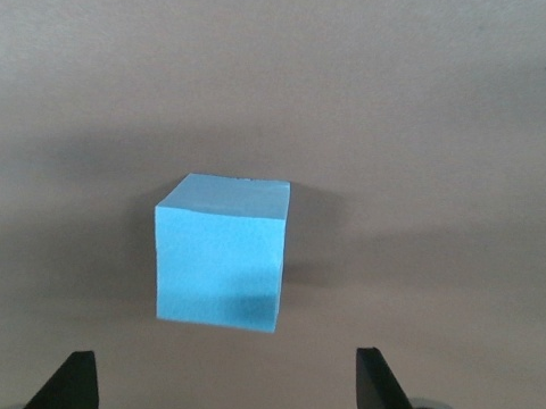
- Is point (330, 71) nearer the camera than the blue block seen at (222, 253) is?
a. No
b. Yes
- a
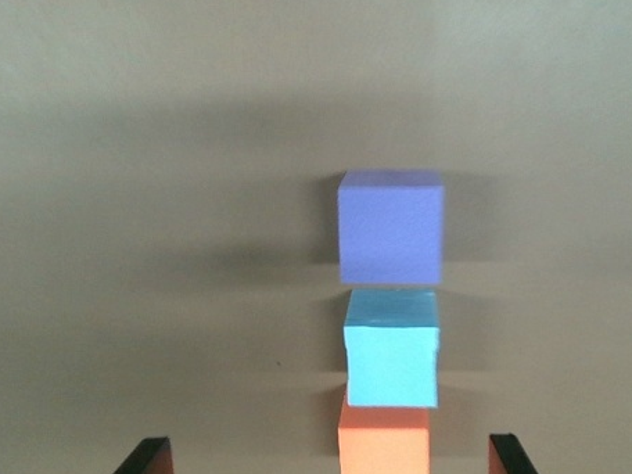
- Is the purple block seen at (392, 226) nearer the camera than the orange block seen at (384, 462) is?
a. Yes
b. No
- a
